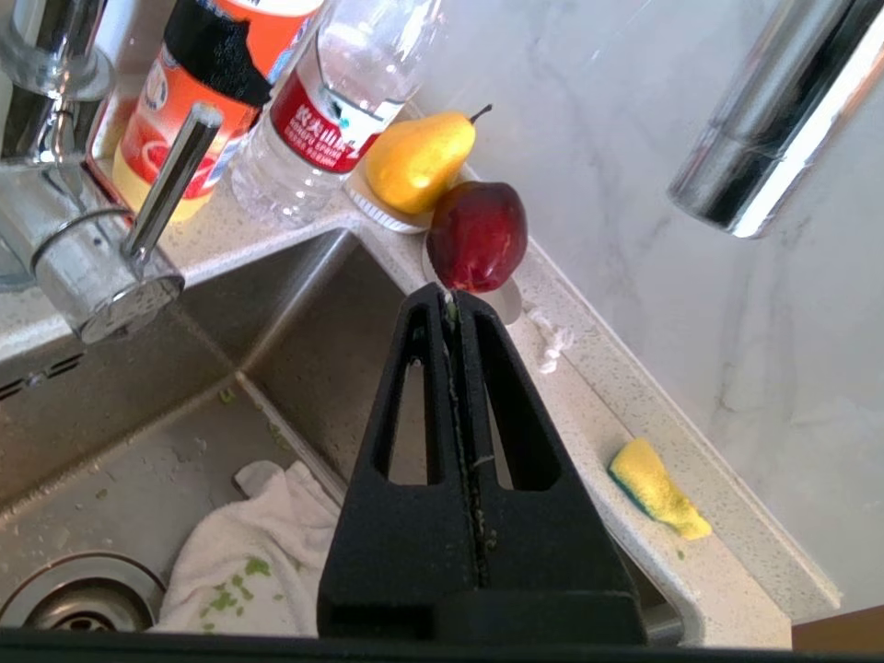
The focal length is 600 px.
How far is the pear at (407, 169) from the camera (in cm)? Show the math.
Actual span ≈ 8.9 cm
Opposite edges: (382, 202), (453, 111)
Apparent span = √((453 - 382)² + (202 - 111)²) = 115 px
Depth = focal length · actual span / apparent span = 600 · 8.9 / 115 = 46.4 cm
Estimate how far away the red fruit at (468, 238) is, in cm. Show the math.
Actual span ≈ 8.0 cm
Opposite edges: (425, 238), (528, 238)
Apparent span = 528 - 425 = 103 px
Depth = focal length · actual span / apparent span = 600 · 8.0 / 103 = 46.6 cm
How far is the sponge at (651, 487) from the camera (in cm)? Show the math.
Actual span ≈ 9.6 cm
Opposite edges: (621, 449), (694, 540)
Apparent span = √((694 - 621)² + (540 - 449)²) = 117 px
Depth = focal length · actual span / apparent span = 600 · 9.6 / 117 = 49.2 cm
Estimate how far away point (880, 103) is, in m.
0.382
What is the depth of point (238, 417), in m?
0.549
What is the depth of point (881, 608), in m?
0.506
